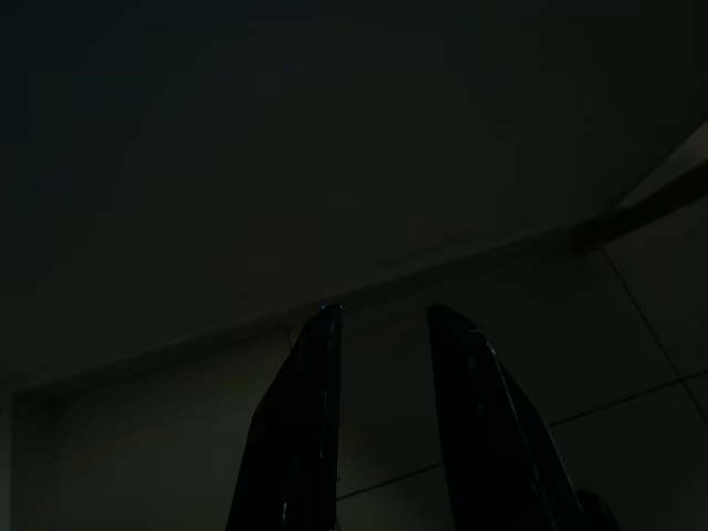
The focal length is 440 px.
> The surface at (528, 450) or the surface at (547, 253), farther from camera?
The surface at (547, 253).
> distance from camera to the surface at (334, 312) (cm)?
9.7 cm.
> Tell me if the surface at (639, 274) is beyond 36 cm from the camera. True or false?
True.
> Tell me whether the surface at (471, 364) is closer to the camera than the surface at (586, 287). True or false?
True.
> How much distance separates the camera from the surface at (589, 247) (cm)?
82.8 cm.
